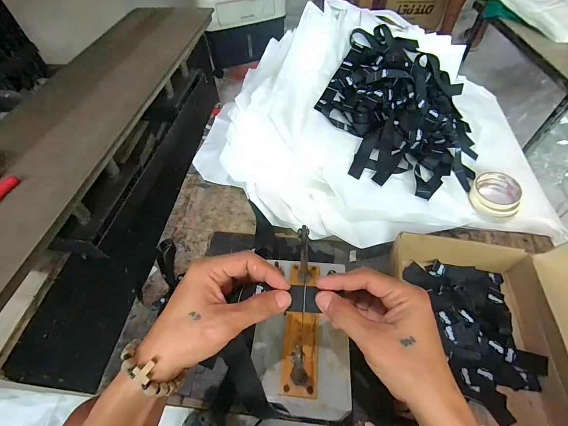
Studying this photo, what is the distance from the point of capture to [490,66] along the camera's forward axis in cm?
160.1

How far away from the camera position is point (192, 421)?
2.182 ft

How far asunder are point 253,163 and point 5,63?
0.755 meters

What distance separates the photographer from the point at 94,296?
59.5 cm

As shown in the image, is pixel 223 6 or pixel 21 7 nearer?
pixel 21 7

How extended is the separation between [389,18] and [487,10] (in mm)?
748

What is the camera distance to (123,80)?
64.0 cm

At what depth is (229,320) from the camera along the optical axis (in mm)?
229

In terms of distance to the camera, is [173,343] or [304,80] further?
[304,80]

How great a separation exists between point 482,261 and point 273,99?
1.626 ft

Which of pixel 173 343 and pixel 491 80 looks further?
pixel 491 80

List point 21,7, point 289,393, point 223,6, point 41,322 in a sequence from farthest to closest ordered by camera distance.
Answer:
point 223,6 > point 21,7 > point 41,322 > point 289,393

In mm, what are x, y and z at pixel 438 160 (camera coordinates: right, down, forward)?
(294, -100, 543)

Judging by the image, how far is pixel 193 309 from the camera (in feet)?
0.760

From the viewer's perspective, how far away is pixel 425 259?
21.00 inches

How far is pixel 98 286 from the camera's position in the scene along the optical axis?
602mm

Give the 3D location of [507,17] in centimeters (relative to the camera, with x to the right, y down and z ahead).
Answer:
(86.6, -75.8, 111.9)

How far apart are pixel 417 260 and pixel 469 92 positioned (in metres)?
0.492

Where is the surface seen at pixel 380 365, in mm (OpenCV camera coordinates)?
(75, 118, 219)

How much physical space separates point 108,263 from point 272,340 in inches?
18.21

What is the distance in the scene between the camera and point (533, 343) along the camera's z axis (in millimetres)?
432

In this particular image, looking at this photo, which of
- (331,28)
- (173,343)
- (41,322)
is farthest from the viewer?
(331,28)

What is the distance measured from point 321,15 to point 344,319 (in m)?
0.708
